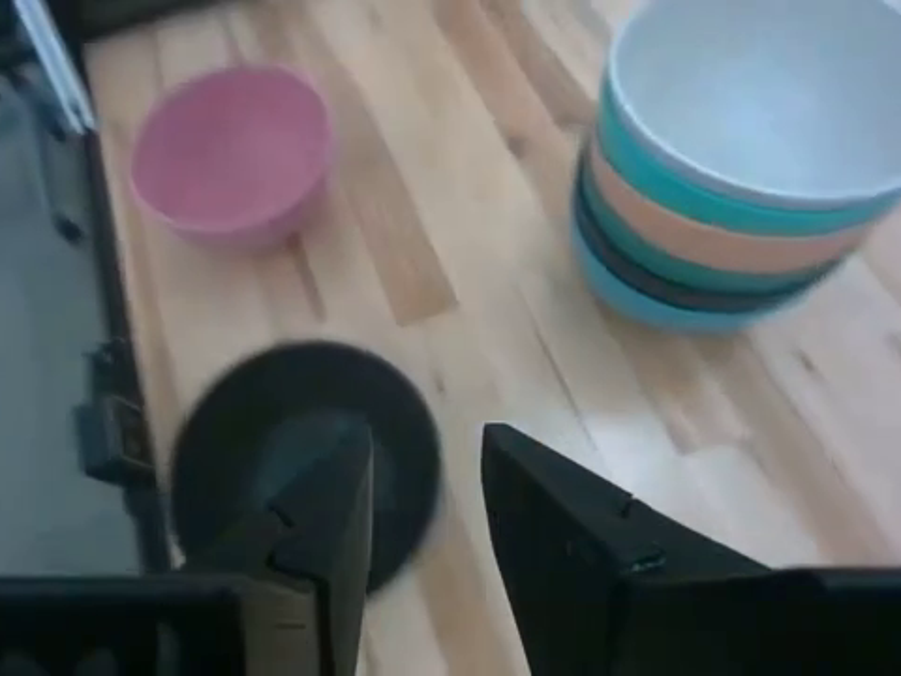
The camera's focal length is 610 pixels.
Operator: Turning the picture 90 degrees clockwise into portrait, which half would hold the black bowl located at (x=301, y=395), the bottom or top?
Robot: Top
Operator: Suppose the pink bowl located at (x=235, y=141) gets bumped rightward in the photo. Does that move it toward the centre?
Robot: Yes
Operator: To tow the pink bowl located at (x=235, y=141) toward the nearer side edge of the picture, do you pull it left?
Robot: Yes
